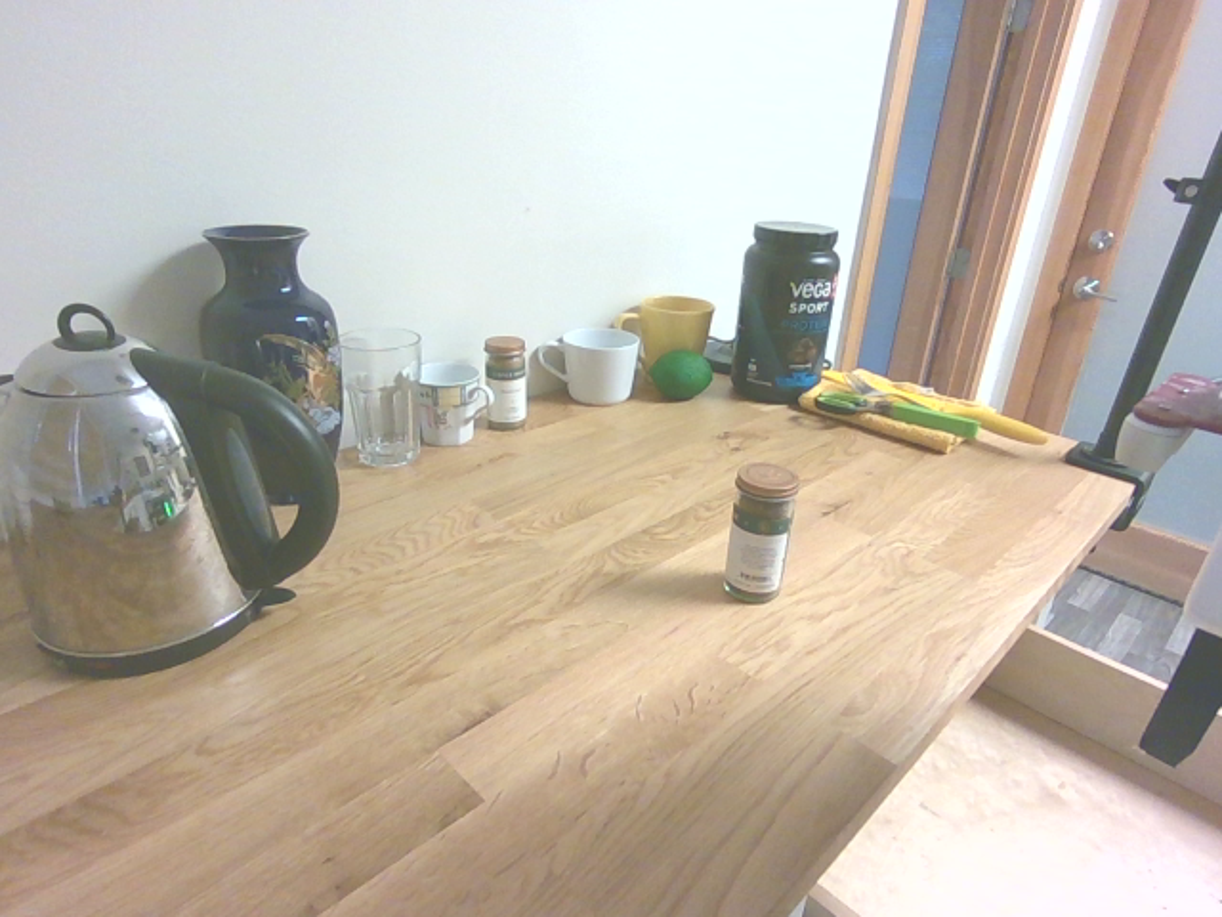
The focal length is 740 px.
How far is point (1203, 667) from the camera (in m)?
0.350
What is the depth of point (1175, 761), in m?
0.378
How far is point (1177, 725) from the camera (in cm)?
37.0
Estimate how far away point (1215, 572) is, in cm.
30.5
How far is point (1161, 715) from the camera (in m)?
0.374
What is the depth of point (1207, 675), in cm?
35.0
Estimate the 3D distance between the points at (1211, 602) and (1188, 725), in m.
0.099
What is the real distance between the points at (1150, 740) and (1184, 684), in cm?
4.3
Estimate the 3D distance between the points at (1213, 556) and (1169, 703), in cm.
10.7
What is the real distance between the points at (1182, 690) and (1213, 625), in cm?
7.3
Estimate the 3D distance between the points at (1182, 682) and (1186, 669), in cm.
0.8
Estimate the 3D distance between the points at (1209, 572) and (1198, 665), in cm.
7.6
